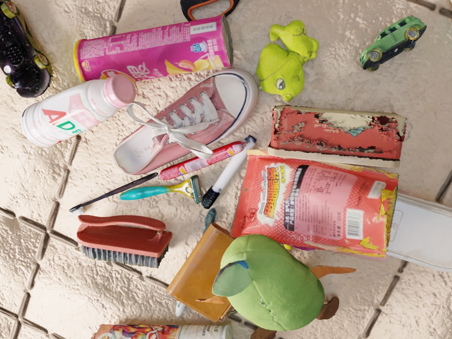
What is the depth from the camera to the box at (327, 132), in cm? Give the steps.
Edges: (271, 128), (403, 141)
True size across the line of sight ~ 17.5 cm
Size in pixels = sqrt((403 - 271)**2 + (141 - 128)**2) = 133 px
Focal length ~ 430 px
Distance = focal length * true size / size in pixels = 430 * 17.5 / 133 = 56.6 cm
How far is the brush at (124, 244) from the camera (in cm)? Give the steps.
Edges: (77, 231), (168, 245)
True size across the line of sight ~ 14.2 cm
Size in pixels = sqrt((168 - 77)**2 + (245 - 231)**2) = 92 px
Distance = focal length * true size / size in pixels = 430 * 14.2 / 92 = 66.4 cm
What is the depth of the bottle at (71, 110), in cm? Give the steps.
Edges: (22, 133), (133, 84)
True size across the line of sight ~ 16.9 cm
Size in pixels = sqrt((133 - 22)**2 + (133 - 84)**2) = 121 px
Distance = focal length * true size / size in pixels = 430 * 16.9 / 121 = 60.1 cm
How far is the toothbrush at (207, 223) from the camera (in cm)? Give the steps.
Edges: (213, 208), (177, 317)
True size across the line of sight ~ 18.0 cm
Size in pixels = sqrt((213 - 177)**2 + (317 - 208)**2) = 115 px
Distance = focal length * true size / size in pixels = 430 * 18.0 / 115 = 67.3 cm
